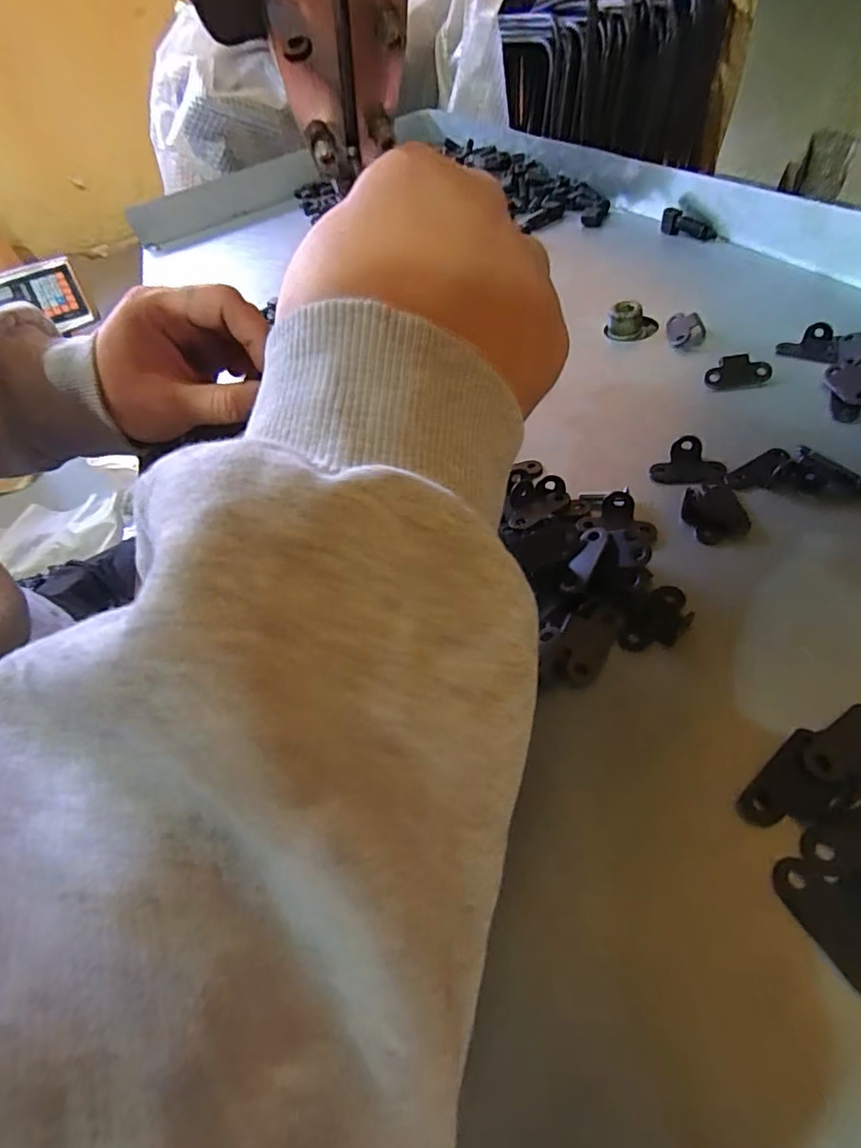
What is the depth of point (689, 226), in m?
0.357
